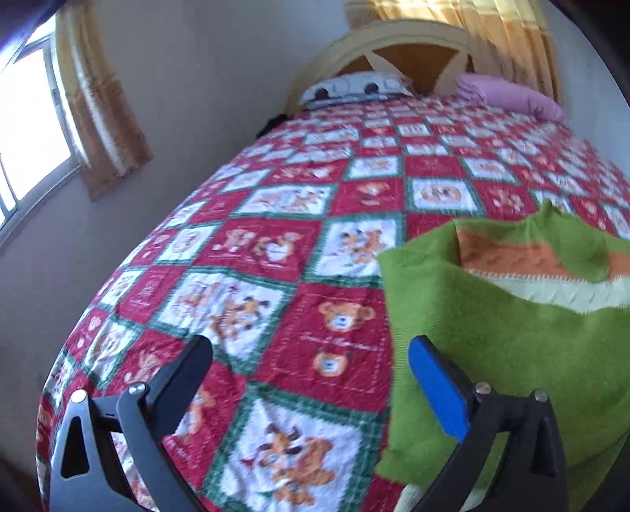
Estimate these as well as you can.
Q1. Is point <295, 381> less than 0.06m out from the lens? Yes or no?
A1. no

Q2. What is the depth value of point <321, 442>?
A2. It's roughly 0.111m from the lens.

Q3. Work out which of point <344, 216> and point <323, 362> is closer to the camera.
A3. That would be point <323, 362>.

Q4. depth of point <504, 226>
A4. 0.165m.

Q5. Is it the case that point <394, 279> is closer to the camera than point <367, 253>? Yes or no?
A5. yes

